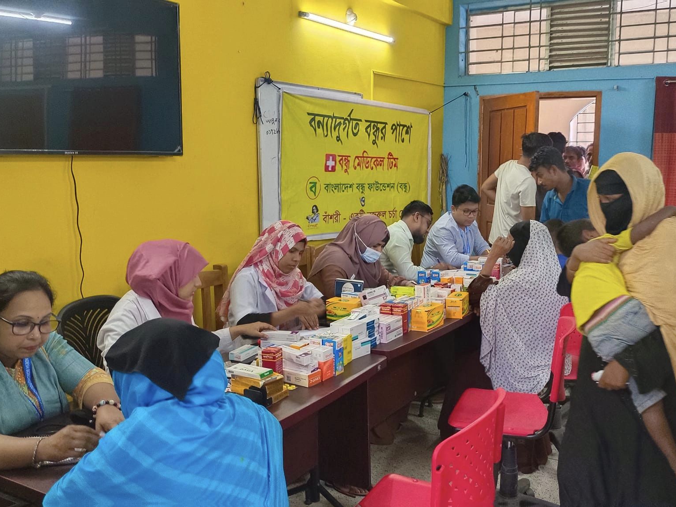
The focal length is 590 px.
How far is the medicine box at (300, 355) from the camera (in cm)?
228.7
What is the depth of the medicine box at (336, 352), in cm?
244.9
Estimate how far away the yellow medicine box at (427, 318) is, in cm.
311.3
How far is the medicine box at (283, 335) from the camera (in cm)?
252.1
